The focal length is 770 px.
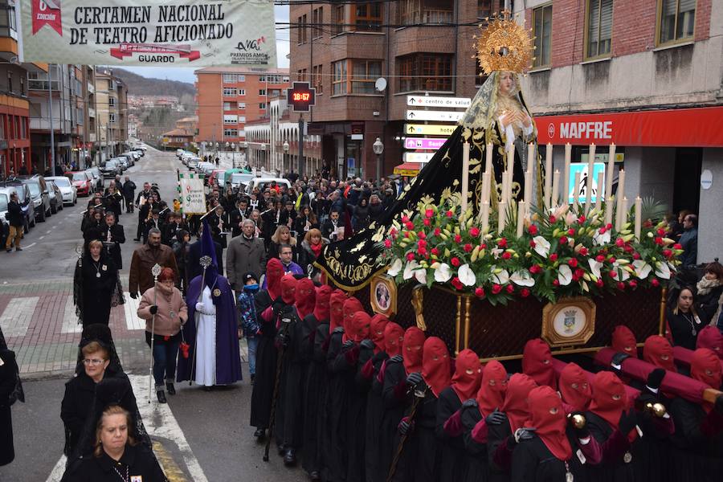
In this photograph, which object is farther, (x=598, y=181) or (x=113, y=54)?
(x=113, y=54)

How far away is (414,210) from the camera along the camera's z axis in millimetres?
6941

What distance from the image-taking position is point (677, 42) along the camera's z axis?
15.1 m

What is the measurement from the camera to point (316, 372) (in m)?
7.19

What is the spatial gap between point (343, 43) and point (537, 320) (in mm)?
33713

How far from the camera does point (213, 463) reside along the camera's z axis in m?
7.37

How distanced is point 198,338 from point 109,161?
66.4 meters

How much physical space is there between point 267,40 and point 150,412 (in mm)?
6171

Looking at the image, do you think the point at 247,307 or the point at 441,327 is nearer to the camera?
the point at 441,327

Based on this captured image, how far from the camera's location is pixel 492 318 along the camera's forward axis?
18.8ft

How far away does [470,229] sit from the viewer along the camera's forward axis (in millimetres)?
5730

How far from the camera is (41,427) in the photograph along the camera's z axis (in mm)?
8250

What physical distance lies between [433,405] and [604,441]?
1279 millimetres

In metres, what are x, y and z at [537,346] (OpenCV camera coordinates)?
(1.28, 0.77, 5.59)

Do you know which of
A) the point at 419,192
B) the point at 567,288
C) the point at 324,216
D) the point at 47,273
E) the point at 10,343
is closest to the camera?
the point at 567,288

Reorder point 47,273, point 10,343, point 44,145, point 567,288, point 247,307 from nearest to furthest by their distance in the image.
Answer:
point 567,288, point 247,307, point 10,343, point 47,273, point 44,145

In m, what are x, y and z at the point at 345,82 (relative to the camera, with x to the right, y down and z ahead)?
(-0.78, -7.93, 38.22)

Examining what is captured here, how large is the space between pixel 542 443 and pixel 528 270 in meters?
1.37

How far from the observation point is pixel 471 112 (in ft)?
22.6

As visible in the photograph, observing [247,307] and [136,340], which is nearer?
[247,307]

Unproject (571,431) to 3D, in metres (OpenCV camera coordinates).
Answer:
(1.38, 1.25, 5.03)

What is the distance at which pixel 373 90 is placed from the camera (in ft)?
125

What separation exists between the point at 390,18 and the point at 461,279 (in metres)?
33.5
